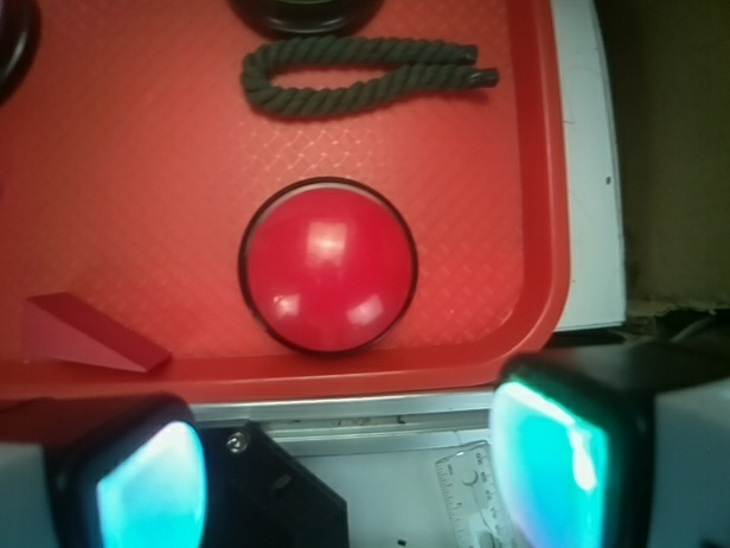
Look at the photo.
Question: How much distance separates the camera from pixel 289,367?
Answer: 194 mm.

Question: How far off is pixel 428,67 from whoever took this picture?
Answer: 193 mm.

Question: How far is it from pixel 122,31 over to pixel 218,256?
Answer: 129 mm.

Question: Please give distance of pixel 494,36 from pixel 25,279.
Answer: 281 mm.

